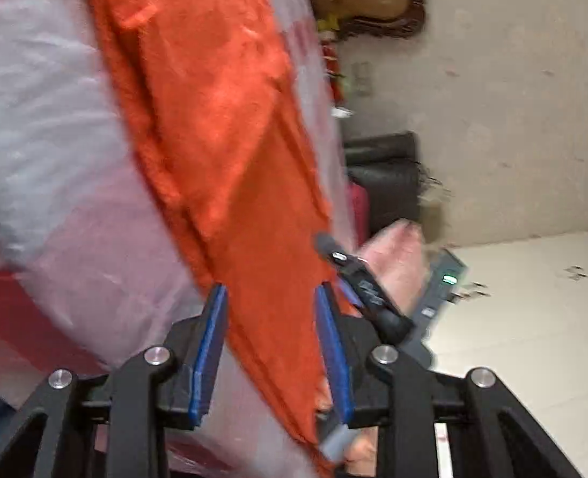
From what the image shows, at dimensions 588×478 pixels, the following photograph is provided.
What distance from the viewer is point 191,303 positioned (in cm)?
11.5

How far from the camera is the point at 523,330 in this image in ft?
4.309

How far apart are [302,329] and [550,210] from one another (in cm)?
221.5

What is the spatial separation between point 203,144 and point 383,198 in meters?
1.379

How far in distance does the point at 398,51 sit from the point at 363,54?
0.581 feet

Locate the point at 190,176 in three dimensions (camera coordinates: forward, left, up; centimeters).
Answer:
(10.7, 3.5, 2.1)

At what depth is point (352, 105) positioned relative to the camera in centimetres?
155.1

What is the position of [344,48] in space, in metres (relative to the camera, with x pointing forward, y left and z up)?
(1.386, -0.253, 0.902)

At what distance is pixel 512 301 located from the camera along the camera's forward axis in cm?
147.9

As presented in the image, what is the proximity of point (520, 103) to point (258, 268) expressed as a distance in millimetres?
1872

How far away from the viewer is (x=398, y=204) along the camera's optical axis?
142.8 cm

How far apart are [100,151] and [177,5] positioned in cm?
7.2

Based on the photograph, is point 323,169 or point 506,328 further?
point 506,328

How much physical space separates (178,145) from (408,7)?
1.566 m

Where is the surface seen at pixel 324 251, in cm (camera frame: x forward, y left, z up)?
(29.5, -2.7, -1.2)

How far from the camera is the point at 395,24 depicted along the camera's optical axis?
122.2cm

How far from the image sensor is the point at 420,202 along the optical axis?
5.020 feet

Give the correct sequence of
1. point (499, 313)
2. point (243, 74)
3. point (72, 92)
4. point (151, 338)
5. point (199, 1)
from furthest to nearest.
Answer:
point (499, 313), point (243, 74), point (199, 1), point (151, 338), point (72, 92)

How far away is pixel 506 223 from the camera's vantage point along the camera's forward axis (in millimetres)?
1797

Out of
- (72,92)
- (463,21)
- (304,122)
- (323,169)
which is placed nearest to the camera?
(72,92)

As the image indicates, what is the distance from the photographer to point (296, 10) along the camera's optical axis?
35.1cm

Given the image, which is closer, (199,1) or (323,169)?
(199,1)

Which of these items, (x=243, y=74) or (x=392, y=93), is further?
(x=392, y=93)
